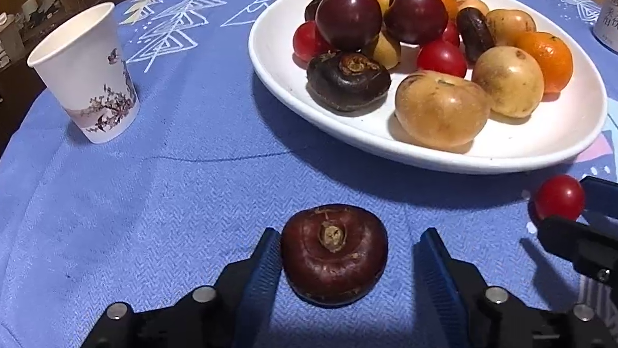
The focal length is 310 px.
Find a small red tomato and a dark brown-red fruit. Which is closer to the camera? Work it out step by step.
Small red tomato: pixel (439, 55), depth ≈ 17.3 cm
Dark brown-red fruit: pixel (333, 246), depth ≈ 11.0 cm
Comparison: 11.0 < 17.3
Closer to the camera: dark brown-red fruit
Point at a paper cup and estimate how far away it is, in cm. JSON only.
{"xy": [88, 89], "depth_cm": 13.9}
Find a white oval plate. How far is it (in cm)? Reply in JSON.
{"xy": [565, 125], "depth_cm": 16.1}
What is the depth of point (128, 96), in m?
0.176
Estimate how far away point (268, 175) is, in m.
0.155
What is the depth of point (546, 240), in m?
0.111
